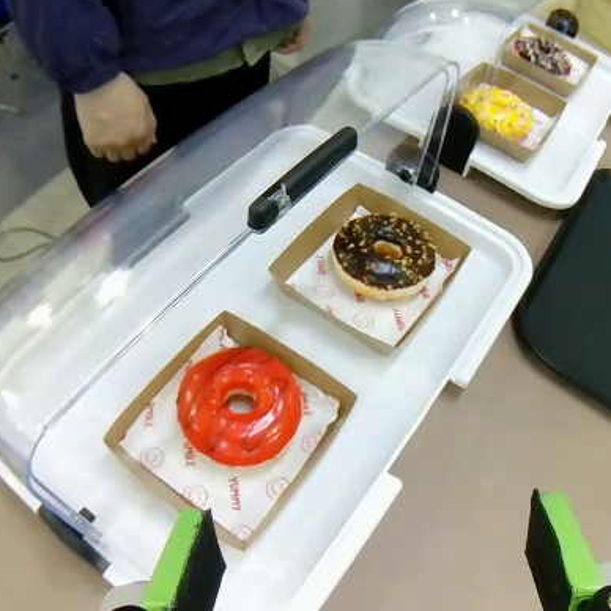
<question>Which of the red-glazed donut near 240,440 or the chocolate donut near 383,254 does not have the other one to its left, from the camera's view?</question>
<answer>the red-glazed donut</answer>
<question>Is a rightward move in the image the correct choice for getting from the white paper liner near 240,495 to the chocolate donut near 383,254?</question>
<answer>yes</answer>
